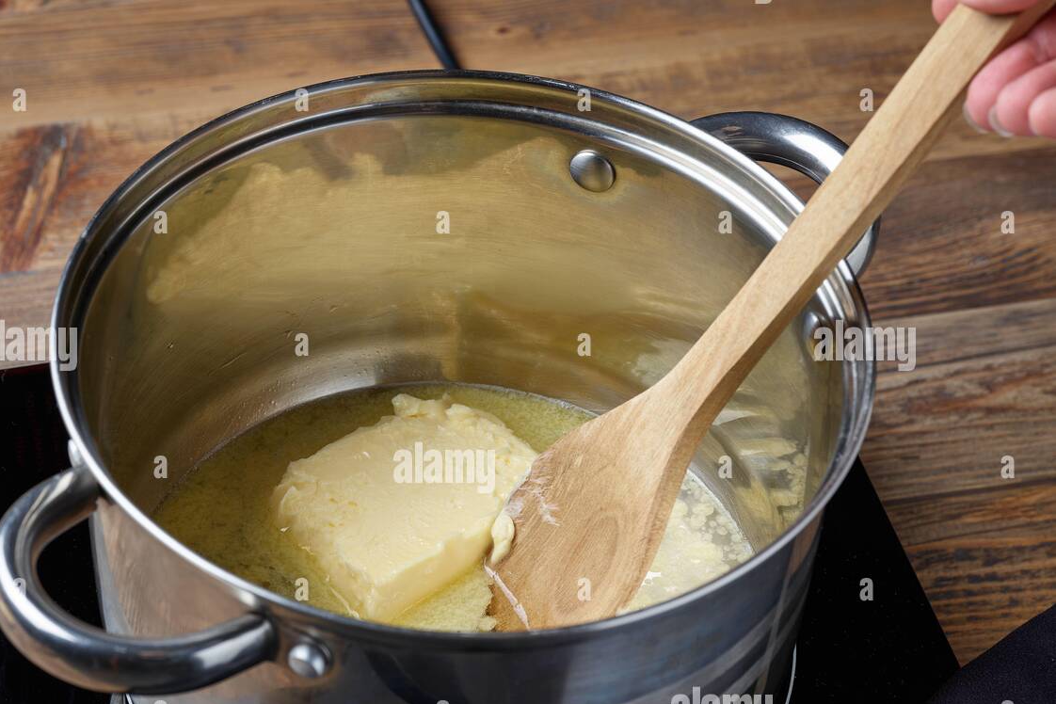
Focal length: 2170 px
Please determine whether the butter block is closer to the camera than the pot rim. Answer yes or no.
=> no
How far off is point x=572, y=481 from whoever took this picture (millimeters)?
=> In this image, the depth of point x=572, y=481 is roughly 695 millimeters.
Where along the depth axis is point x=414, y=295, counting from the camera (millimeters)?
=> The range from the camera to point x=414, y=295 is 772 millimeters.
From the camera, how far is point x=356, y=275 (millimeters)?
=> The depth at point x=356, y=275 is 758 millimeters.
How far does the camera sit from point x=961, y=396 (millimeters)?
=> In this image, the depth of point x=961, y=396 is roughly 793 millimeters.
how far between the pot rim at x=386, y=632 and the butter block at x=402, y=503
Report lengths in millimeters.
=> The pot rim at x=386, y=632 and the butter block at x=402, y=503 are 190 millimeters apart.
